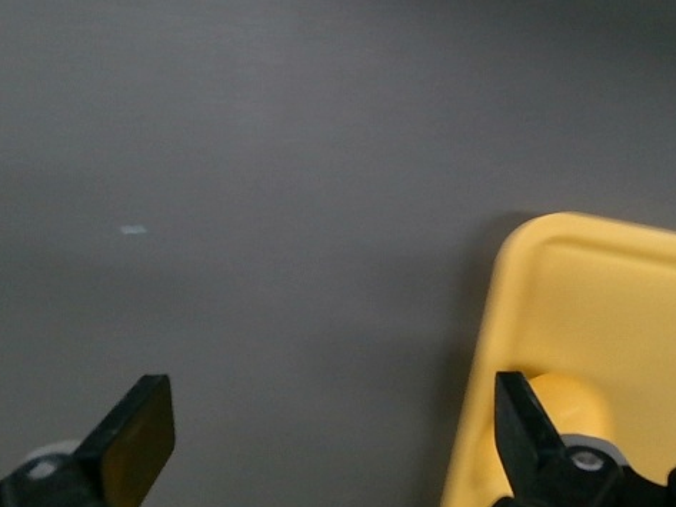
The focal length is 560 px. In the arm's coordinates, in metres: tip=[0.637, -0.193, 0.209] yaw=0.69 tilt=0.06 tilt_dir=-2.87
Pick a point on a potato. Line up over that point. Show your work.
Potato: at (576, 400)
Going straight down, the gripper lands at: (374, 271)
Offset right in the picture ≈ 0.125 m
Offset up in the picture ≈ -0.075 m
Picture right, in the arm's axes = (cos(yaw), sin(yaw)) = (cos(0.69), sin(0.69)) = (0.771, 0.637)
Picture up, in the arm's axes = (-sin(yaw), cos(yaw)) = (-0.637, 0.771)
Move = offset right × picture right + offset up × picture up = 0.125 × (0.771, 0.637) + (-0.075) × (-0.637, 0.771) = (0.144, 0.022) m
Goal = tip + move = (0.637, -0.193) + (0.144, 0.022) = (0.781, -0.171) m
Distance to move = √(0.144² + 0.022²) = 0.146 m
Already lined up (within 0.02 m)? 0.146 ≥ 0.02, so no
